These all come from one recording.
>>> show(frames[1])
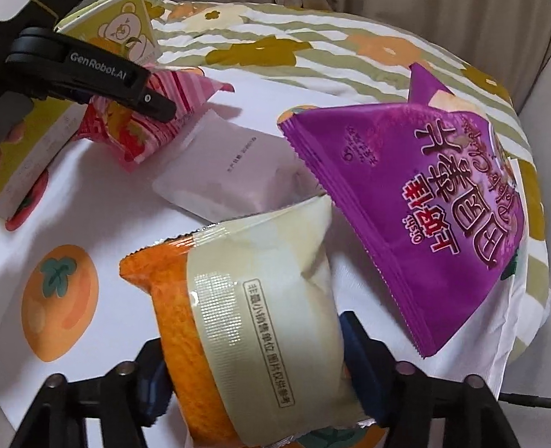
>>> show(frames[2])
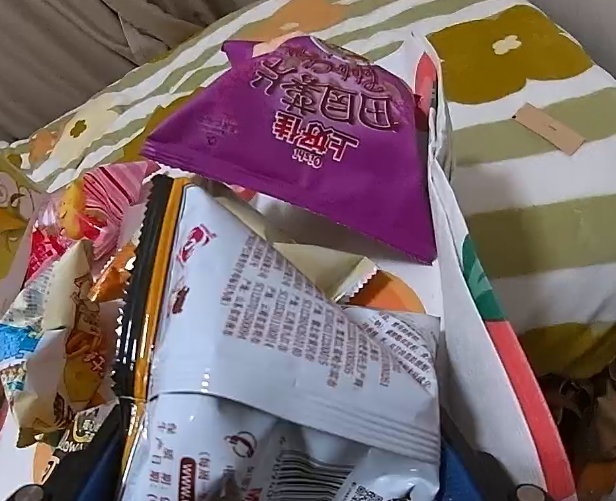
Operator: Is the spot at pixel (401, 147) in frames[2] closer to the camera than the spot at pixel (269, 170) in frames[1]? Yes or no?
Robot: No
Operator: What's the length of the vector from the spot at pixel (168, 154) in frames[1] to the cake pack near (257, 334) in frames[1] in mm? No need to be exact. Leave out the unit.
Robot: 166
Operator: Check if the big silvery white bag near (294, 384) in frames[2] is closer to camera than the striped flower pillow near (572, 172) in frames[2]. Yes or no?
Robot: Yes
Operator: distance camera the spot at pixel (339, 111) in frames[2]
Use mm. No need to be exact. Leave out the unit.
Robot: 170
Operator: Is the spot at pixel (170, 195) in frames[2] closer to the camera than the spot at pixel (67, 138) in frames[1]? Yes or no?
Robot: Yes
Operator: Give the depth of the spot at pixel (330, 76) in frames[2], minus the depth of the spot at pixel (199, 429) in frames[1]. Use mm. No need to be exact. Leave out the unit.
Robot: 107
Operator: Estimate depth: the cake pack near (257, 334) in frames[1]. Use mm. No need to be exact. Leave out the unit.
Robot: 73
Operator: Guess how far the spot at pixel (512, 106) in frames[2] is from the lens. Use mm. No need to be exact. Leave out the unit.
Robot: 458
